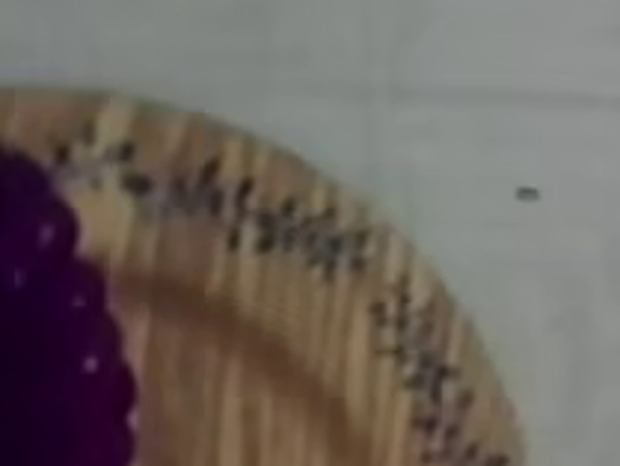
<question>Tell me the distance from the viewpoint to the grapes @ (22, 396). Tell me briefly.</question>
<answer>About 33.4 centimetres from the camera.</answer>
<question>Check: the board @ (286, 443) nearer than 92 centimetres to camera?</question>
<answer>Yes.</answer>
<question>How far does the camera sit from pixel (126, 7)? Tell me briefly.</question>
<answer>Looks like 35.8 centimetres.</answer>
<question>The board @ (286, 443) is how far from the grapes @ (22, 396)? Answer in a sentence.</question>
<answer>It's about 8.9 centimetres.</answer>
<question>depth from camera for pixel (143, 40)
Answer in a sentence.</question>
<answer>I'd estimate 36.0 centimetres.</answer>
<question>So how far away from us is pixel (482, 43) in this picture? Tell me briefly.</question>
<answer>Somewhere near 40.3 centimetres.</answer>
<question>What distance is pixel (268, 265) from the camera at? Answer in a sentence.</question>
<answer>It's roughly 37.2 centimetres from the lens.</answer>
